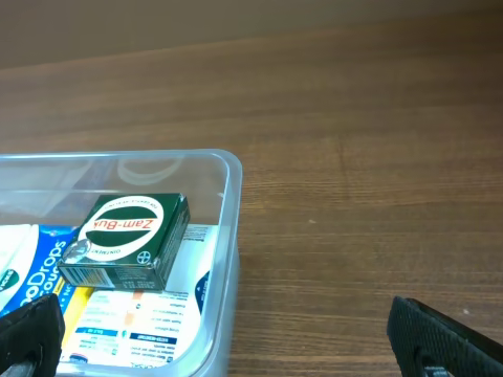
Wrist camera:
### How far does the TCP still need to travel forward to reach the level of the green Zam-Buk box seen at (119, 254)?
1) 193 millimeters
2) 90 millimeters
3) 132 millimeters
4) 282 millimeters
2

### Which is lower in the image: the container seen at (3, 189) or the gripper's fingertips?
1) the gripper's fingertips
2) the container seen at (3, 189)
1

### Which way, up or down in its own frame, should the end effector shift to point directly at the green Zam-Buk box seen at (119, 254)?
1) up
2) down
2

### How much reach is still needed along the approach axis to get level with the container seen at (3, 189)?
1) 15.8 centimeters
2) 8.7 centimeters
1

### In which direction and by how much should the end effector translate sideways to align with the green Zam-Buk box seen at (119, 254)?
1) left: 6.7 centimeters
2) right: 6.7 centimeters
1

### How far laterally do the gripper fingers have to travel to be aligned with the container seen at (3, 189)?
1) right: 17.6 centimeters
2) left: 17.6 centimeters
2

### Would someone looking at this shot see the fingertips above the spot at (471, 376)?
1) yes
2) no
1

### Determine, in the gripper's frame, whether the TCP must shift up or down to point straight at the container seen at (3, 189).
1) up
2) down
2

